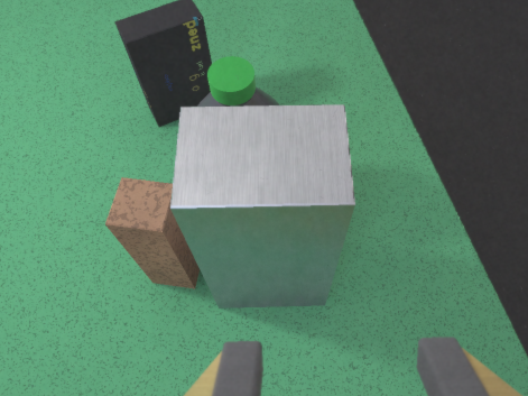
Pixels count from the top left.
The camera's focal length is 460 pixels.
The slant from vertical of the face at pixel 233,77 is 90 deg.
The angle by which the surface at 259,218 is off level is 90 deg.
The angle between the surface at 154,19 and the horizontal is 0 deg.
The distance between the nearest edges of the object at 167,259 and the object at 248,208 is 1.5 cm.
